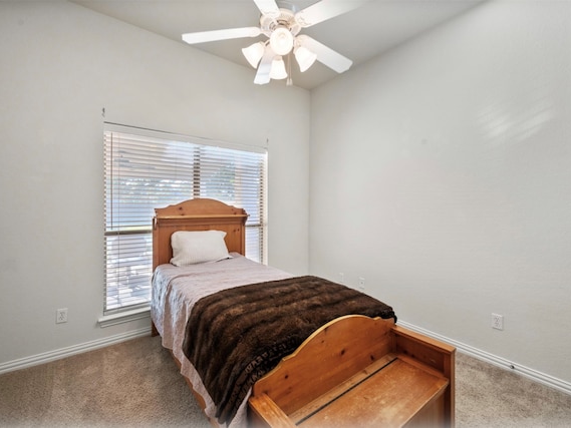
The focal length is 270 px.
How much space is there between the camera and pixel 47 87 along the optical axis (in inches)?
82.1

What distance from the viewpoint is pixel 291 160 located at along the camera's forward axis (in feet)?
11.9

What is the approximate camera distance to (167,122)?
264 cm

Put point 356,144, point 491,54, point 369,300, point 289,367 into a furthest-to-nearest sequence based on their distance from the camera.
1. point 356,144
2. point 491,54
3. point 369,300
4. point 289,367

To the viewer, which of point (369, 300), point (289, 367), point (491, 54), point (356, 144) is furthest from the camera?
point (356, 144)

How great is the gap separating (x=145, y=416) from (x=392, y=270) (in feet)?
7.78

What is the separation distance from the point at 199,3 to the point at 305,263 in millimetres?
3072

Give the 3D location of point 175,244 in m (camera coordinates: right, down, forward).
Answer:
(-1.04, 0.28, 2.53)

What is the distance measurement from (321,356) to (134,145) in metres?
2.37

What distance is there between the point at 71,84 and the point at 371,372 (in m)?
2.96

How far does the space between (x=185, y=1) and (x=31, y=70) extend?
1.28m

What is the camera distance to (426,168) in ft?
8.25

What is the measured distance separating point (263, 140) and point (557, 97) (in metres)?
2.59

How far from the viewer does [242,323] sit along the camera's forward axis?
1288 mm

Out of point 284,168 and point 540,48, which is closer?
point 540,48

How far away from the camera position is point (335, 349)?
1.29m

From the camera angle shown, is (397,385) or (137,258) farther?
(137,258)

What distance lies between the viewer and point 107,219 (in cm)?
236

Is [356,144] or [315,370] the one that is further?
[356,144]

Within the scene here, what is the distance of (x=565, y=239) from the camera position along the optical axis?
1.79 meters

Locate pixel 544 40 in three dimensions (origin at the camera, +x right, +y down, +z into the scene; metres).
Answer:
(1.78, -1.20, 1.86)

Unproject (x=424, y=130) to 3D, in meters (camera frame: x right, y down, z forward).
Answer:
(1.31, -0.78, 2.53)

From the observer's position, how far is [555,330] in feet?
6.04
